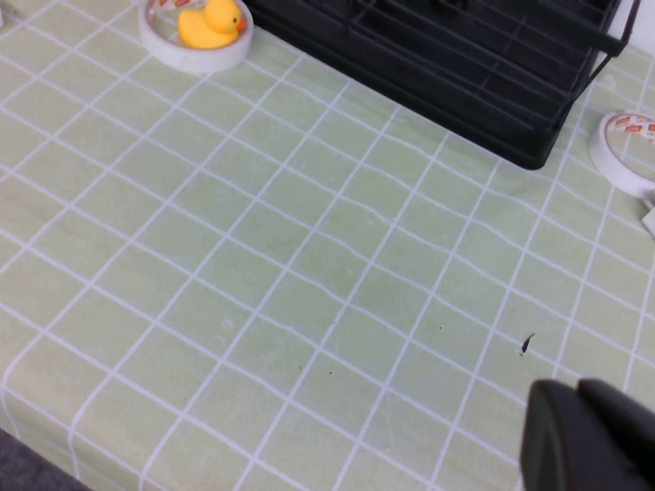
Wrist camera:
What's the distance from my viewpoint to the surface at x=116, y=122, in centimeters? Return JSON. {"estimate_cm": 45.6}
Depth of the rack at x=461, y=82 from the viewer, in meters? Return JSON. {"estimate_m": 0.517}
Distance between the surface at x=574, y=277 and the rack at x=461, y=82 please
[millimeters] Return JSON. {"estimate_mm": 184}
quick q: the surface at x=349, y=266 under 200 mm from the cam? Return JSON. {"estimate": false}
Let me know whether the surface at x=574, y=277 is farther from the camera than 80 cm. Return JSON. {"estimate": false}
